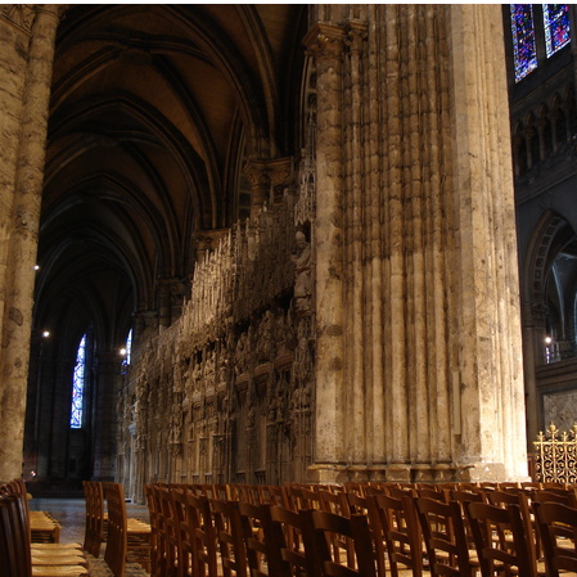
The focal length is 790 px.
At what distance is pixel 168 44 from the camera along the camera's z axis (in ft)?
70.8

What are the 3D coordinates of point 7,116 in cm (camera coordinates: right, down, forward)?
(-304, -186, 873)

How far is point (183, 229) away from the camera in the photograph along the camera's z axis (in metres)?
28.1

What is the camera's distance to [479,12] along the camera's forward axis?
1066cm

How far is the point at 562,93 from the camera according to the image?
2415 cm

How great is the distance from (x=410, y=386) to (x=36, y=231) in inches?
191

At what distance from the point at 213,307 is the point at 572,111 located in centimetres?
1317

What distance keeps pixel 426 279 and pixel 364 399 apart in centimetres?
178

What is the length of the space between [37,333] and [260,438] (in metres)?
24.8

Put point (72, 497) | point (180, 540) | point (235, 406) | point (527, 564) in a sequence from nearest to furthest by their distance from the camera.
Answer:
point (527, 564), point (180, 540), point (235, 406), point (72, 497)

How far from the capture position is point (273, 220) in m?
15.1

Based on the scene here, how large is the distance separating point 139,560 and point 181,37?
55.5ft

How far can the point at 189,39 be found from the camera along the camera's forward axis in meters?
21.0

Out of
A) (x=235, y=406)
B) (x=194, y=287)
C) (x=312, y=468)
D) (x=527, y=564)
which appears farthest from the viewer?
(x=194, y=287)

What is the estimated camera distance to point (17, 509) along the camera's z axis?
2842 millimetres

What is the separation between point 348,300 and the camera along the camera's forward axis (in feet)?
35.5

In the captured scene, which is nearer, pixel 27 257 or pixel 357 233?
pixel 27 257

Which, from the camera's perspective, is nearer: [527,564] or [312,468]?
[527,564]

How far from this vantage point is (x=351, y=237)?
432 inches

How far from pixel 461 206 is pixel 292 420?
5080mm

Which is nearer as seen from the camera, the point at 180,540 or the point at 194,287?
the point at 180,540

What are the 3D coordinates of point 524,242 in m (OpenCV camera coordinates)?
(7.87, -1.54, 26.11)

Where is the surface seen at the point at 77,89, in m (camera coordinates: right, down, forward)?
(-6.16, -5.83, 23.55)
